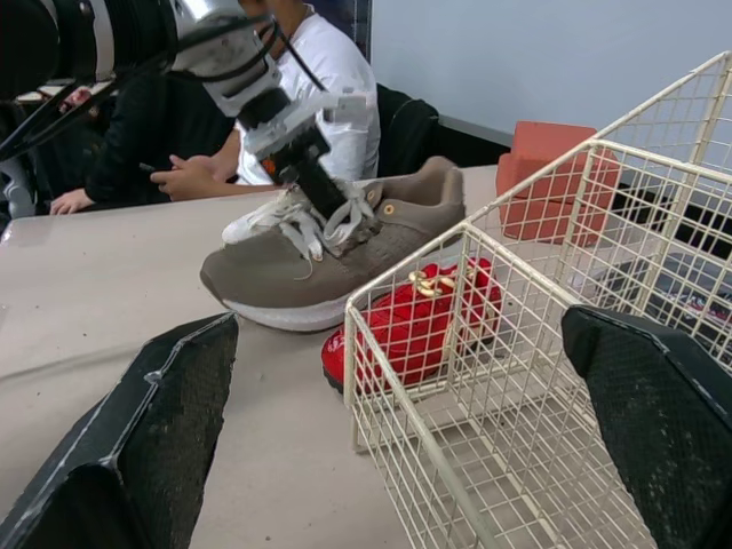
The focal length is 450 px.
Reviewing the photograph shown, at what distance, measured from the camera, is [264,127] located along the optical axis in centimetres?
34.8

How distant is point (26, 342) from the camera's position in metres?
0.348

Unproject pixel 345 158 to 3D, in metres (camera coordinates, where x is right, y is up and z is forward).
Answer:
(-0.034, 0.215, 0.801)

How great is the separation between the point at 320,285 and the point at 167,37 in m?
0.192

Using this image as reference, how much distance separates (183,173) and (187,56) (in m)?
0.592

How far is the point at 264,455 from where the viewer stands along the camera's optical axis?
26.4 centimetres

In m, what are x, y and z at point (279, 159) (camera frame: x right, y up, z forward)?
(-0.068, 0.095, 0.356)

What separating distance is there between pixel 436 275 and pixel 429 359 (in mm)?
60

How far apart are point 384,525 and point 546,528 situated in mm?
81

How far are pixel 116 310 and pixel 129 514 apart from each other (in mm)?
378

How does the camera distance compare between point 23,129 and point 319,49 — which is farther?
point 319,49

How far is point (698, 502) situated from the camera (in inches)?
2.45

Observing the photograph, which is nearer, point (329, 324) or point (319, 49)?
point (329, 324)

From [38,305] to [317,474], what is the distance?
12.05 inches

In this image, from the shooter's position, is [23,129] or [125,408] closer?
[125,408]

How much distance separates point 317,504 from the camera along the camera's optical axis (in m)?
0.239

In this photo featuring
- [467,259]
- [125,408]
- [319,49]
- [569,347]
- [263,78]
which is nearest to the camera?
[125,408]

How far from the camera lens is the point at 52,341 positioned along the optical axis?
350 mm

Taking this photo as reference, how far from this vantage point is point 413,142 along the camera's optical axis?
87.8 cm

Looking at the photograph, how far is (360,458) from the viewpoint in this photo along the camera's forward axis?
0.265m

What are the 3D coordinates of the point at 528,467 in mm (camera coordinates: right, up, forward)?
(94, -108, 254)

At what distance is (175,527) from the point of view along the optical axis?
2.70 inches

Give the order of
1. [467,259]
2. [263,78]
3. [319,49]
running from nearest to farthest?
[467,259] < [263,78] < [319,49]
